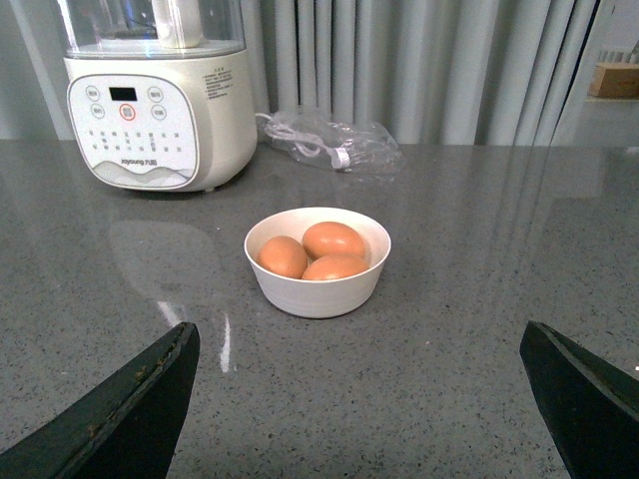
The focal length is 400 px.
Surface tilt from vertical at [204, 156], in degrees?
5
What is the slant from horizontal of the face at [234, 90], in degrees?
89
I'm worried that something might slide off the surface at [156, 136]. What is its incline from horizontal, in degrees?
89
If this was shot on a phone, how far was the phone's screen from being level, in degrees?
60
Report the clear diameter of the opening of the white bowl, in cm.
11
